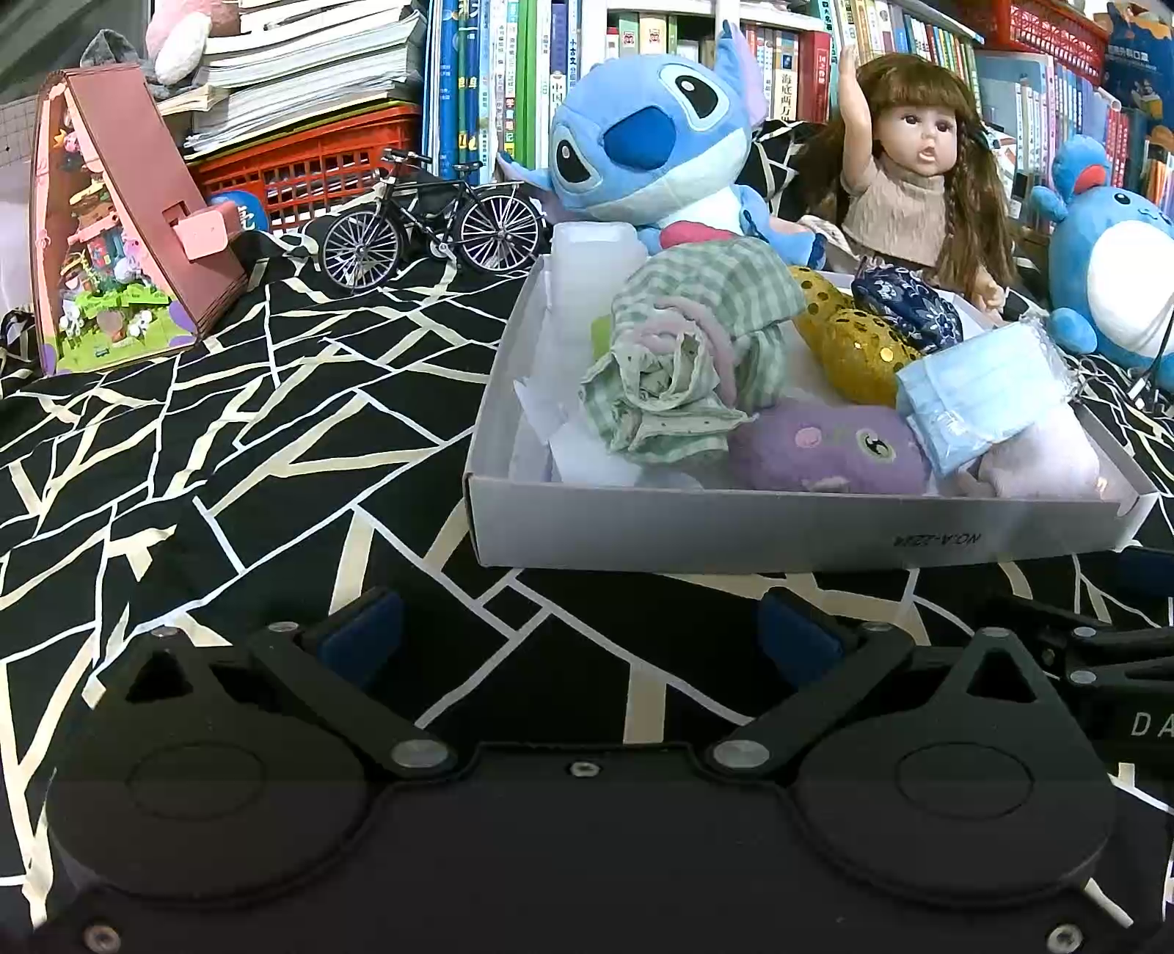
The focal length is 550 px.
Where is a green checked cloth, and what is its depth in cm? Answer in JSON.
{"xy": [654, 405], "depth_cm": 15.3}
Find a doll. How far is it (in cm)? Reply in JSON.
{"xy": [902, 170], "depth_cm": 33.6}
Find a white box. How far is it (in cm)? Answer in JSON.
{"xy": [519, 525], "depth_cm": 15.6}
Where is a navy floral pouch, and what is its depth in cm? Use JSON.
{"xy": [890, 293], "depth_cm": 21.1}
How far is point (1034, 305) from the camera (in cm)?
38.9
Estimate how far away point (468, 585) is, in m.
0.16
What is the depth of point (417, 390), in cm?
25.5
